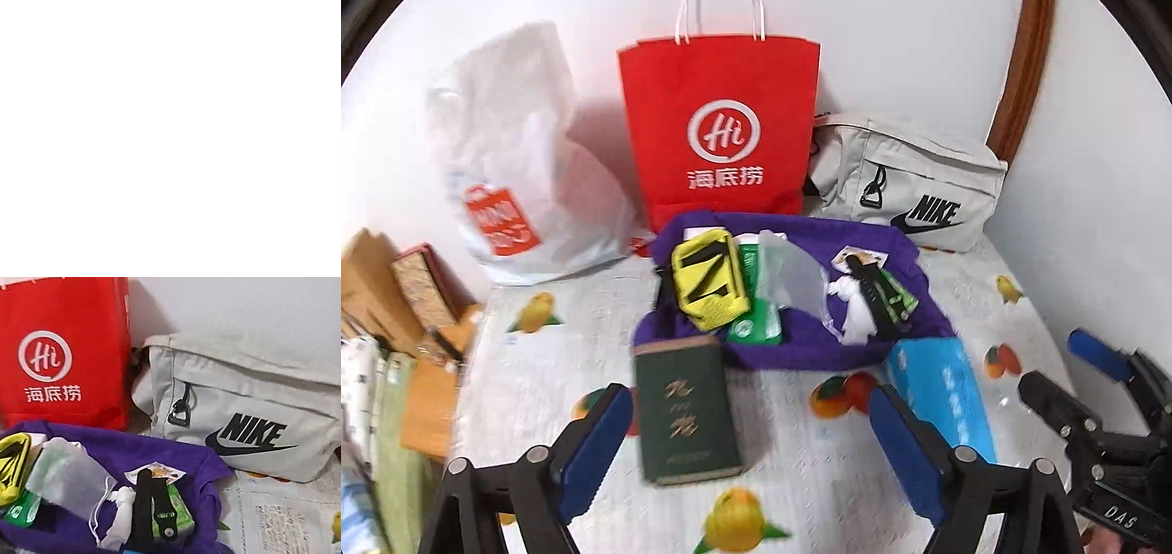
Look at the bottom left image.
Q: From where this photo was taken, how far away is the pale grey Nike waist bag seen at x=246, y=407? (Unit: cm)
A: Approximately 40.1 cm
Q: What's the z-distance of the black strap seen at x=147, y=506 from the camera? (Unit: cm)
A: Approximately 33.4 cm
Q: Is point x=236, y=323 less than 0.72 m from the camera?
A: Yep
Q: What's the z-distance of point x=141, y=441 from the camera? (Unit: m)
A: Approximately 0.441 m
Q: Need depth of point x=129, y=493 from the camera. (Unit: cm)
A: Approximately 34.4 cm
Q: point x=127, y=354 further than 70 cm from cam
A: Nope
